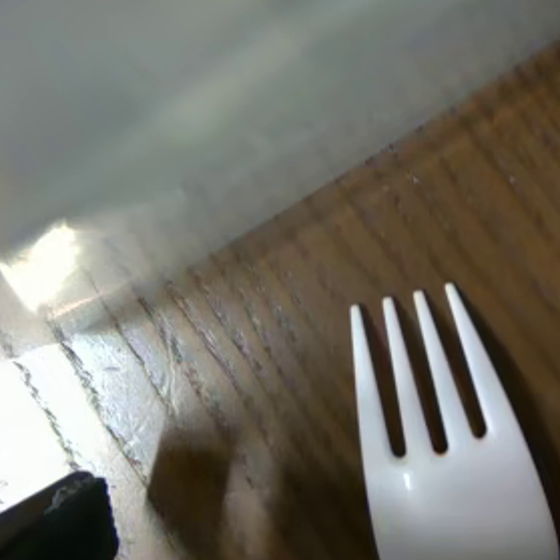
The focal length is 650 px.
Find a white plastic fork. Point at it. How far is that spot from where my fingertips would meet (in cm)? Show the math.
Where the fingertips would meet: pixel (358, 510), depth ~ 9.5 cm
White plastic fork: pixel (466, 536), depth ~ 10.3 cm
Forward = object depth - fingertip depth = 10.3 - 9.5 = 0.8 cm
Right of the fingertips ~ 1.7 cm
Down from the fingertips ~ 0.7 cm
Total distance = sqrt(forward**2 + right**2 + down**2) = sqrt(0.8**2 + 1.7**2 + 0.7**2) = 2.0 cm
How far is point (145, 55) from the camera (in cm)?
10.5
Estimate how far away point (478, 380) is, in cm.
10.3
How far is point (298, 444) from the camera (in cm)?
10.6
